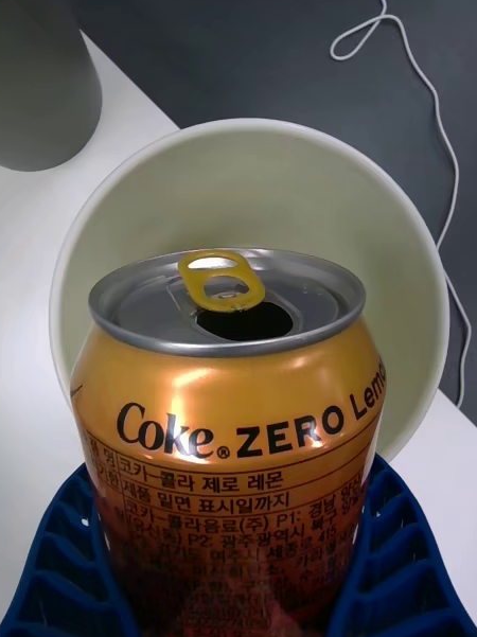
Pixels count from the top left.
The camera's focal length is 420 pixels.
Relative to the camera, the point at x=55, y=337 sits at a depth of 21.9 centimeters.
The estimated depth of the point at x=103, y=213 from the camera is 22.5 centimeters.
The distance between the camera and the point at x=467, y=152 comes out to 64.0 centimeters.
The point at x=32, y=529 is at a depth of 44.8 centimeters.
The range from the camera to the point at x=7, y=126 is 35.0 centimeters.
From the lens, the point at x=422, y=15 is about 63.4 centimeters away.
